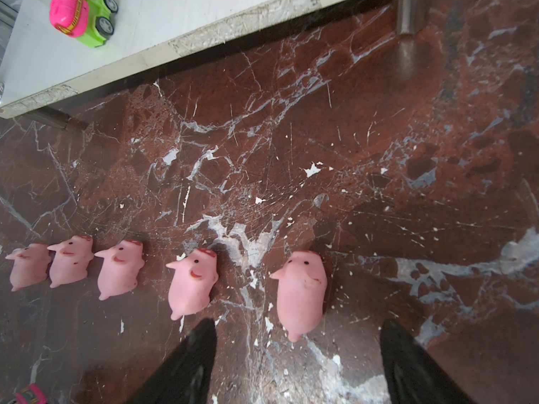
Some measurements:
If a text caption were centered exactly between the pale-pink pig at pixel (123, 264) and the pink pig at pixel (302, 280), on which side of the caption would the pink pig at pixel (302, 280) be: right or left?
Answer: right
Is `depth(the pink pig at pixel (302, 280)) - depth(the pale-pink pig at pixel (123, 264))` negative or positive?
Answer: negative
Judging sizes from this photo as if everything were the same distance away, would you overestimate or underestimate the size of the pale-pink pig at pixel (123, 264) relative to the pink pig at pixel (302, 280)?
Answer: underestimate
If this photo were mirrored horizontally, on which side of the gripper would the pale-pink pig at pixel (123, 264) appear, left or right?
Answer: right
